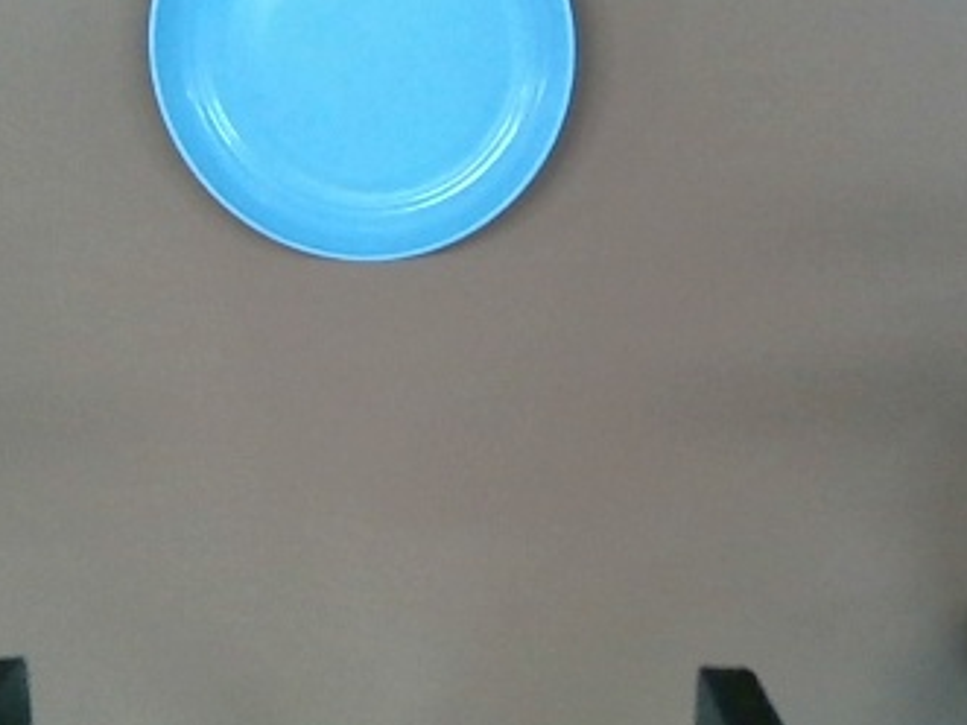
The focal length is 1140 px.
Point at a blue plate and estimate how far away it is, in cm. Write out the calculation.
Location: (360, 16)
Edge pixels: (150, 43), (574, 43)
Size in pixels = 574 - 150 = 424 px
True size ~ 19.8 cm
Distance = focal length * true size / size in pixels = 1140 * 19.8 / 424 = 53.2 cm
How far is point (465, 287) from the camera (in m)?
0.579
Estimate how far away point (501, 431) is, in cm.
60.1
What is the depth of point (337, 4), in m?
0.536
